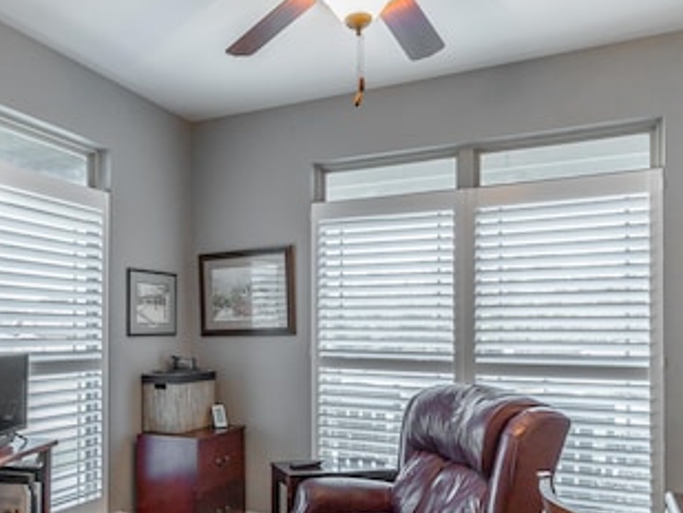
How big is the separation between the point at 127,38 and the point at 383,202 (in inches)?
69.9

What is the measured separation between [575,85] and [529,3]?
2.38ft

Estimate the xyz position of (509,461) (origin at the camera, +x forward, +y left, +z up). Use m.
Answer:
(2.53, -0.62, -0.78)

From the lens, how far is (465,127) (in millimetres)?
4065

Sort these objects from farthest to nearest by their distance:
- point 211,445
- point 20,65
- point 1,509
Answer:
point 211,445 > point 20,65 > point 1,509

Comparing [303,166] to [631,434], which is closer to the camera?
[631,434]

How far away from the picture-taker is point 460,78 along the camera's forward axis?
410 centimetres

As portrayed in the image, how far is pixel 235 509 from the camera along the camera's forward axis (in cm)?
402

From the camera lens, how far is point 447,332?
3951mm

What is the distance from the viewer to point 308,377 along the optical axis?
13.8ft

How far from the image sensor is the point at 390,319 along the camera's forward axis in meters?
4.07

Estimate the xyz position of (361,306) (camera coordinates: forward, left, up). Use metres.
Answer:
(4.15, -0.10, -0.32)

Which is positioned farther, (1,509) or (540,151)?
(540,151)

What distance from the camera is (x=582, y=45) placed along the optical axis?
384 centimetres

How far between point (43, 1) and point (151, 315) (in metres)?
1.95

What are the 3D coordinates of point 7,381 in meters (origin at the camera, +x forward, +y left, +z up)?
(2.65, 1.49, -0.55)

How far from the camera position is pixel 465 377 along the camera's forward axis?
3881mm

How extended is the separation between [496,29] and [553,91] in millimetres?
564

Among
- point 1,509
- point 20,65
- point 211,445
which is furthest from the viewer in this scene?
point 211,445

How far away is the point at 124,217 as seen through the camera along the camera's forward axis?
392 cm

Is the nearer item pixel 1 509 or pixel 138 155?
pixel 1 509

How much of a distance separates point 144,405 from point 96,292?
815 mm

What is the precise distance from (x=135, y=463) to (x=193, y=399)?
0.54 metres
